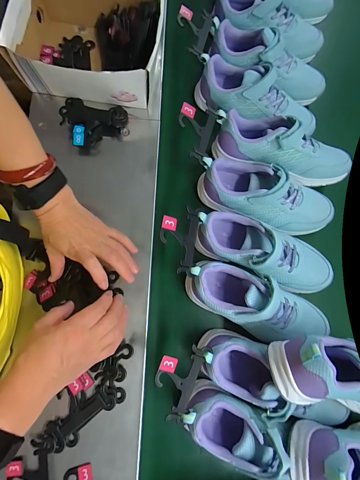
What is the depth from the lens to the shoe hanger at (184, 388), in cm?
33.3
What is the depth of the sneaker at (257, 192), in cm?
42.9
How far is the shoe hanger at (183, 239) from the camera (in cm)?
36.7
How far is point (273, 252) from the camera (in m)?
0.374
